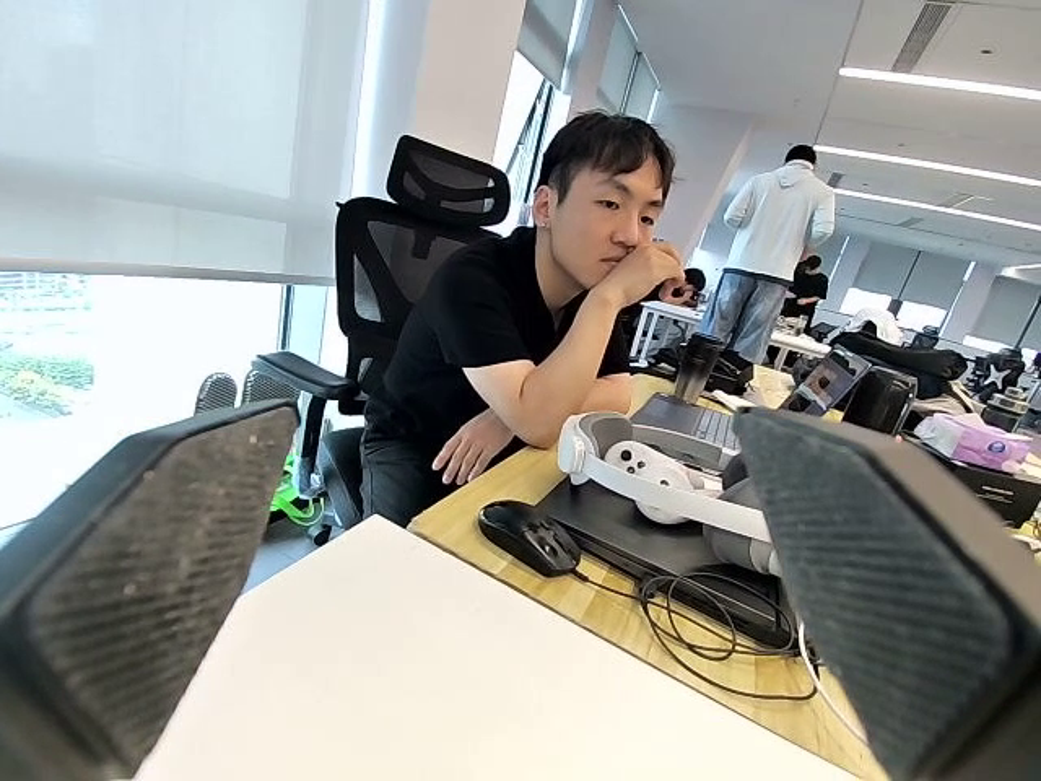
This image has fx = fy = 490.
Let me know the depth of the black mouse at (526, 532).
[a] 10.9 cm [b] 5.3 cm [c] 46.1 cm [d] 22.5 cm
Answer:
c
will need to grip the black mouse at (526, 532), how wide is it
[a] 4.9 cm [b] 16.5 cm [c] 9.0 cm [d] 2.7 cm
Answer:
a
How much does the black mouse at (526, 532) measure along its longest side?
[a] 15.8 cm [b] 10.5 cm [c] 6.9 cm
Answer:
b
